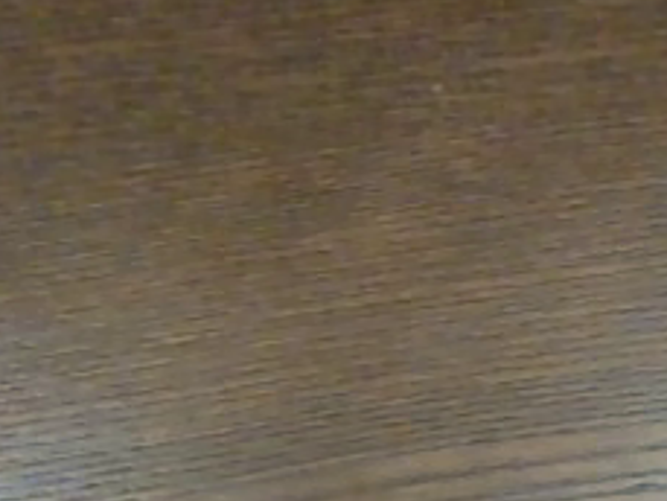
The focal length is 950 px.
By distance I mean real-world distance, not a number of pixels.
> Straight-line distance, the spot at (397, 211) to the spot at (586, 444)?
56 millimeters
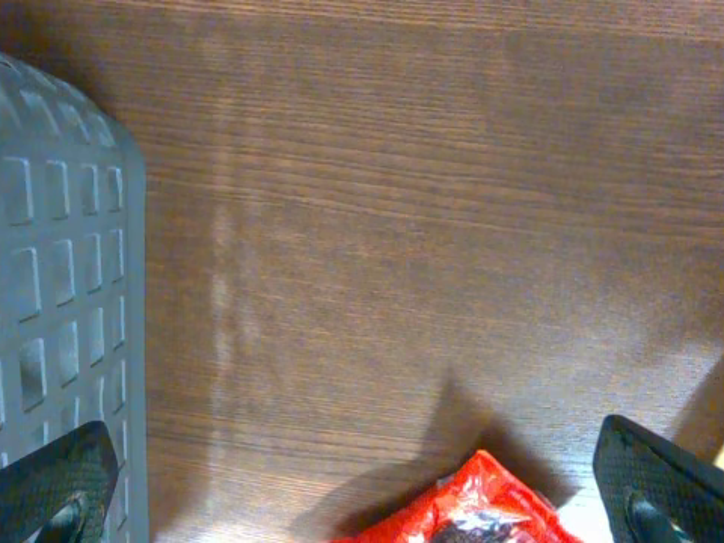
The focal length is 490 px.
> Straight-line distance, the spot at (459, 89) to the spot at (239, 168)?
132 millimeters
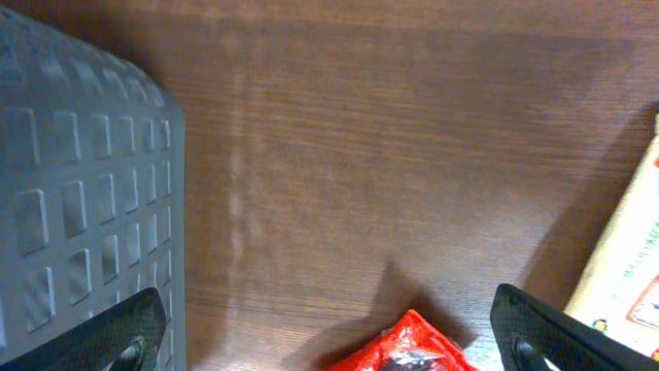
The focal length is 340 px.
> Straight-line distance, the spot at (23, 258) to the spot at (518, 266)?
326 millimeters
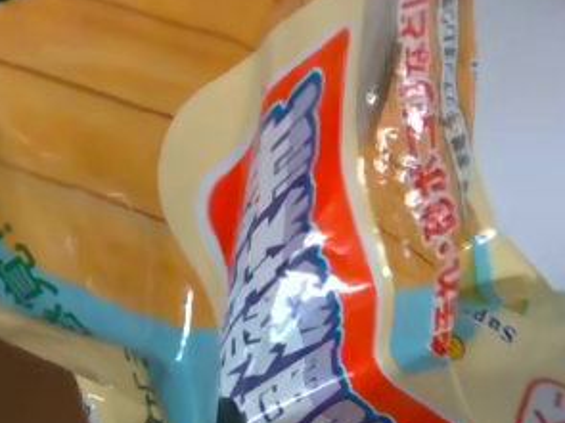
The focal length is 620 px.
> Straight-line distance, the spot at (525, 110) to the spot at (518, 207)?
151 millimeters
